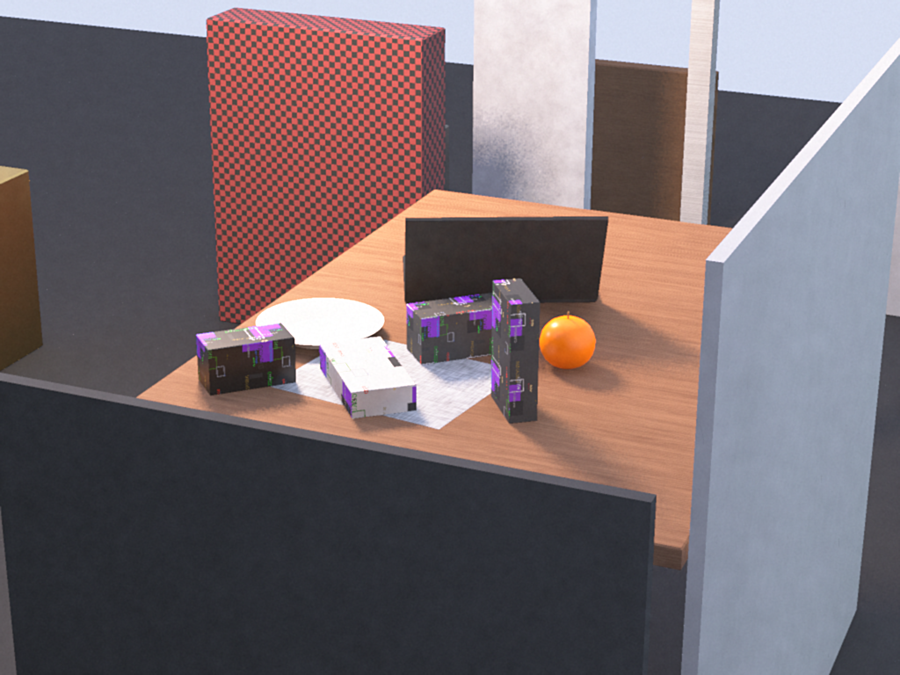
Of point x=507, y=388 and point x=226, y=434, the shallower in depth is point x=226, y=434.
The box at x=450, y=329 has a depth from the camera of 2.65 m.
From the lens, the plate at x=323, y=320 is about 2.81 m away.
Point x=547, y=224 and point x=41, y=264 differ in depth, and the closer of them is point x=547, y=224.
